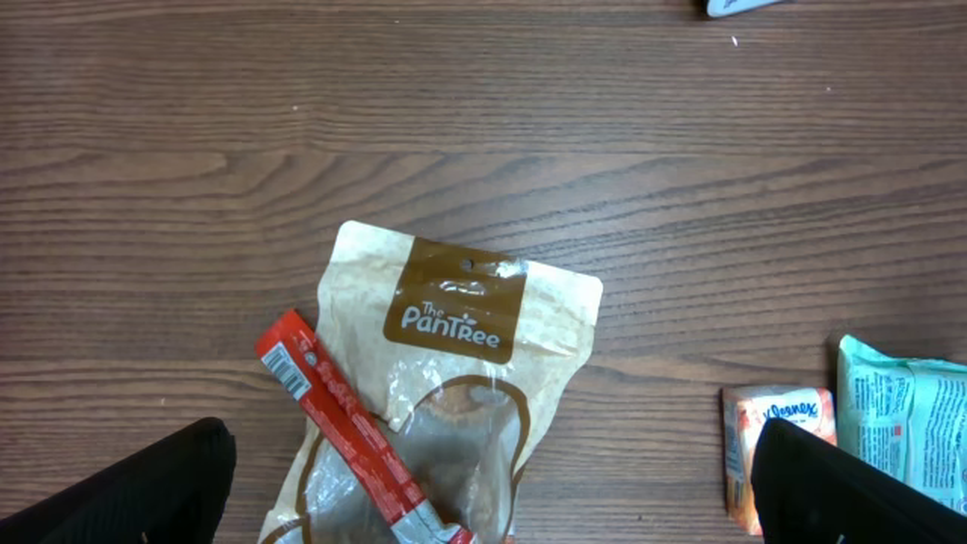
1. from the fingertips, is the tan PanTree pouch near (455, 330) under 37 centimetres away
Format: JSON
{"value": true}
